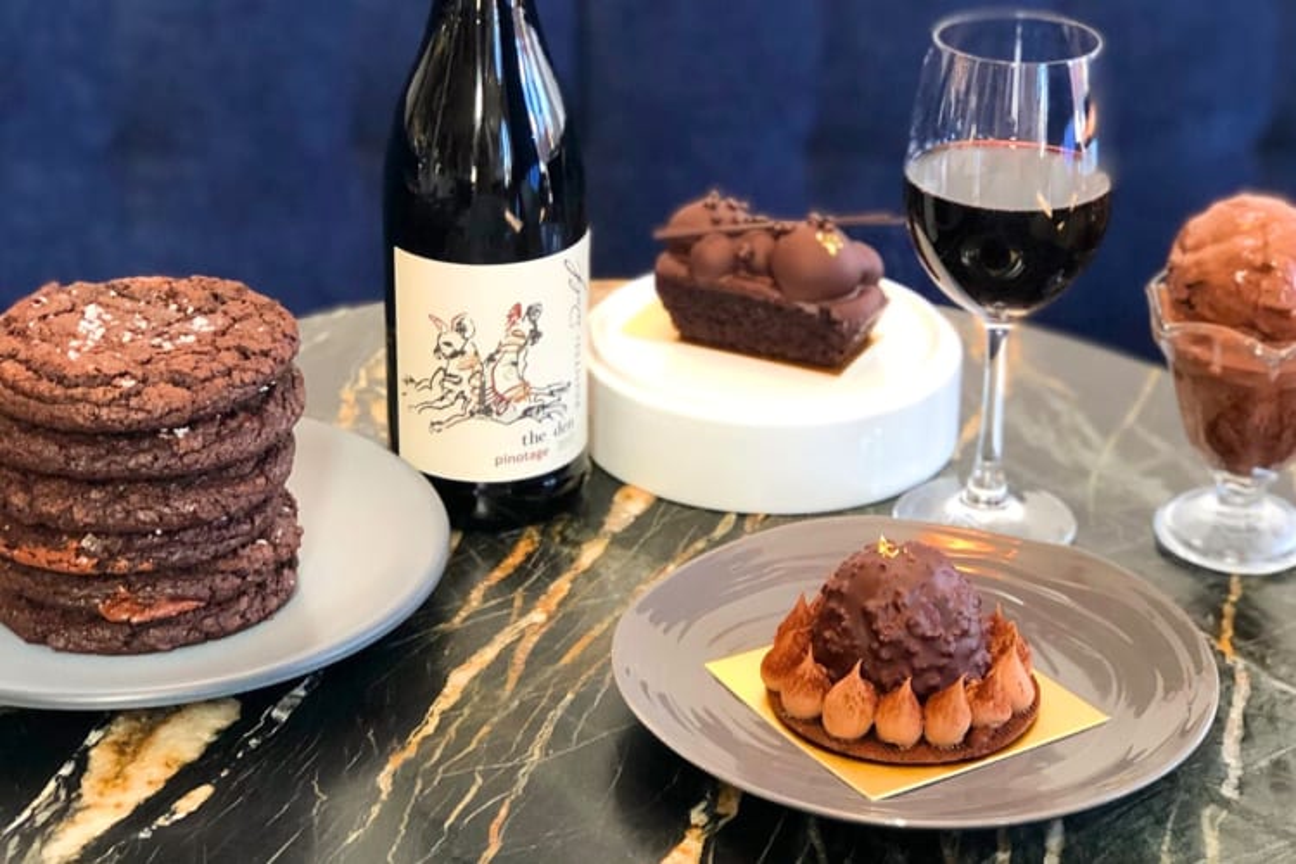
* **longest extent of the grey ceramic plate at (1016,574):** 22cm
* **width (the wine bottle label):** 9cm
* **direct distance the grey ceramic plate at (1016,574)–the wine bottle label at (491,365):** 22cm
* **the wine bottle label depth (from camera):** 114cm
